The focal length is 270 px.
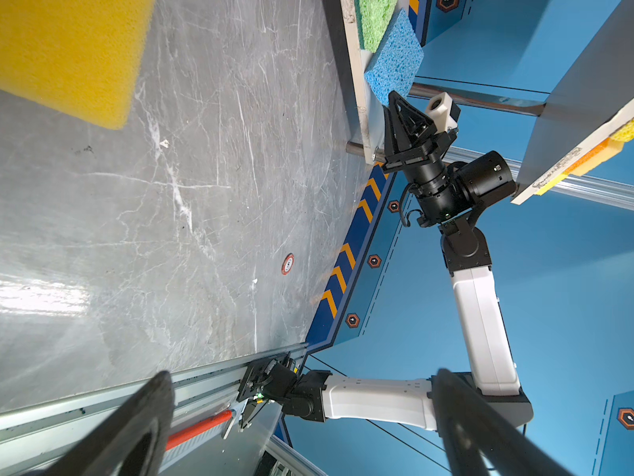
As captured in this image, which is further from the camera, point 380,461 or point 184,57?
point 380,461

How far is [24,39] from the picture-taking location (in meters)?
0.106

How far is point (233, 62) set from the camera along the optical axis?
239 millimetres

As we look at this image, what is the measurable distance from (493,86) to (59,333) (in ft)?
2.907

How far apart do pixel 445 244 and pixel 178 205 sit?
0.375m

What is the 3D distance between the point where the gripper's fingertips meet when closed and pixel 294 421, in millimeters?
893

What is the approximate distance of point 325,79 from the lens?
1.339 feet

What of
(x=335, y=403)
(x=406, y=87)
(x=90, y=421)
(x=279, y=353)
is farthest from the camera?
(x=279, y=353)

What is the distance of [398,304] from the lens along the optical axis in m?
0.862

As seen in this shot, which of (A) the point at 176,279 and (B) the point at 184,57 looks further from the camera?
(A) the point at 176,279

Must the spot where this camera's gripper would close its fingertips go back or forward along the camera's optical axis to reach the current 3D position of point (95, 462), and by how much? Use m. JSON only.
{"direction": "back", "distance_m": 0.037}

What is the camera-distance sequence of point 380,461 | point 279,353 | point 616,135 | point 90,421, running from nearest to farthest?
point 90,421 < point 616,135 < point 279,353 < point 380,461

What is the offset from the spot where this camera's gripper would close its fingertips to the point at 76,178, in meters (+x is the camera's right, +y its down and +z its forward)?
(-0.145, -0.084, 0.064)

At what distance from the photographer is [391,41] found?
35.9 centimetres

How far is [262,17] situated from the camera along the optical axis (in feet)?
0.833

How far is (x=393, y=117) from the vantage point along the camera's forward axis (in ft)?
1.296

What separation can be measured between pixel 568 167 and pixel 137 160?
19.97 inches

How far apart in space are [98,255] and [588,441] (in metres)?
1.050

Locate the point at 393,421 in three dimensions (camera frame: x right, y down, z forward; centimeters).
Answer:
(12.7, 28.8, 46.1)

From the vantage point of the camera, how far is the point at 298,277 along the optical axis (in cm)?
59.1

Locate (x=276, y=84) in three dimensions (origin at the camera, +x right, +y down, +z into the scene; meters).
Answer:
(-0.048, -0.167, 0.305)

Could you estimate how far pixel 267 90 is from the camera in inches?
11.59

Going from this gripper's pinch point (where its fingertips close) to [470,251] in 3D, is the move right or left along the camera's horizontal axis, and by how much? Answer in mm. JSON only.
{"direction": "right", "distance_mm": 230}

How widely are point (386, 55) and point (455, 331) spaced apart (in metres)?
0.730

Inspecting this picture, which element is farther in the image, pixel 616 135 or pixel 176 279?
pixel 616 135

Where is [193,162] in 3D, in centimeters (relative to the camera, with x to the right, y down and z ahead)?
(-11.3, -6.4, 23.5)

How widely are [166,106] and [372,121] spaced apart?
1.223 feet
